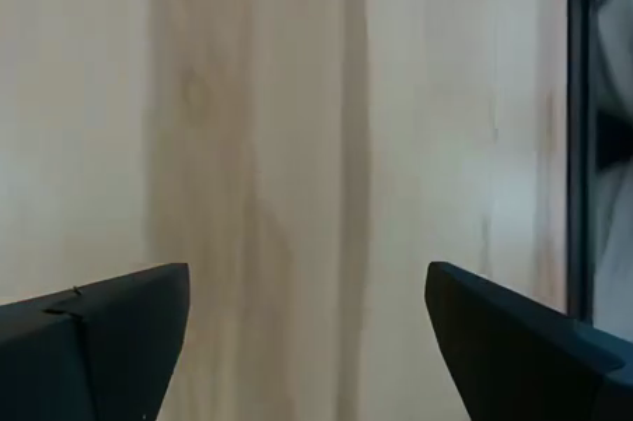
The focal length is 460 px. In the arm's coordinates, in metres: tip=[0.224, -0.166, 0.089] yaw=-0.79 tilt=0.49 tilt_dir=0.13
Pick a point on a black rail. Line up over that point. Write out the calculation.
Black rail: pixel (579, 160)
Going straight down, the gripper lands at: (224, 256)
Gap right in the picture ≈ 0.206 m
Gap up in the picture ≈ 0.050 m
Picture right, in the arm's axes = (cos(yaw), sin(yaw)) = (cos(-0.79), sin(-0.79)) = (0.704, -0.710)
Picture up, in the arm's axes = (-sin(yaw), cos(yaw)) = (0.710, 0.704)
Move = gap right × picture right + gap up × picture up = 0.206 × (0.704, -0.710) + 0.050 × (0.710, 0.704) = (0.181, -0.111) m
New position = tip + move = (0.224, -0.166) + (0.181, -0.111) = (0.405, -0.277) m
Length of the move = √(0.181² + (-0.111)²) = 0.212 m
Lined up to begin with (within 0.02 m)? 0.212 ≥ 0.02, so no
